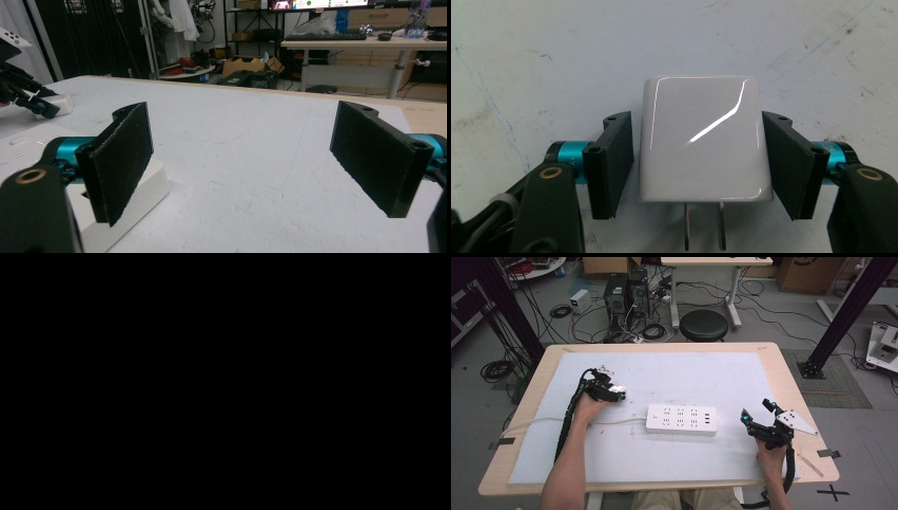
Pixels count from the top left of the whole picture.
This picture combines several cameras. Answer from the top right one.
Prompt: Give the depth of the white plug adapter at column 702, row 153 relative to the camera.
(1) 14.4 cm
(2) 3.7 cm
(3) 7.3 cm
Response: 3

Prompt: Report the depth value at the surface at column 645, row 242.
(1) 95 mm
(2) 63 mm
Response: 1

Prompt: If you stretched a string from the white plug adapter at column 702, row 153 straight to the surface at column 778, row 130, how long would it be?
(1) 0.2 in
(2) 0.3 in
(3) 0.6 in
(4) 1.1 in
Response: 4

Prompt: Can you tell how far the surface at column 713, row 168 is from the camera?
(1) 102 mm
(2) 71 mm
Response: 2

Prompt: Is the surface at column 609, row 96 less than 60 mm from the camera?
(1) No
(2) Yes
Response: 1

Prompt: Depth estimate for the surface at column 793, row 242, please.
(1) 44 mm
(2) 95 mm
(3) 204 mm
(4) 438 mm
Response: 2

